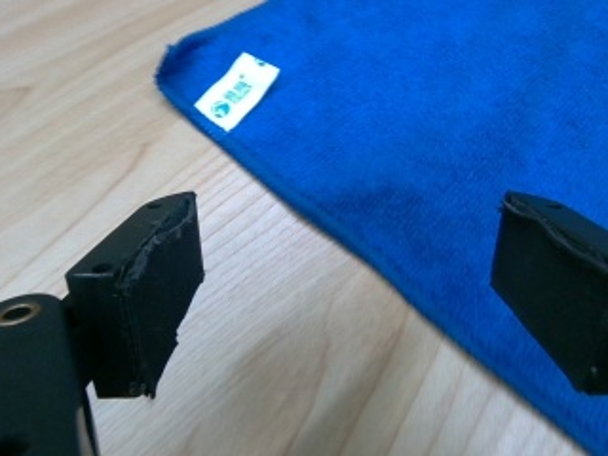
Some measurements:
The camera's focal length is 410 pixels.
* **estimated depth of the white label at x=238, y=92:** 17.8 cm
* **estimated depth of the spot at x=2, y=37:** 19.8 cm
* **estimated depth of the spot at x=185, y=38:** 18.8 cm
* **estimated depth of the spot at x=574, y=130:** 16.5 cm
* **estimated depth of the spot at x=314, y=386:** 12.0 cm
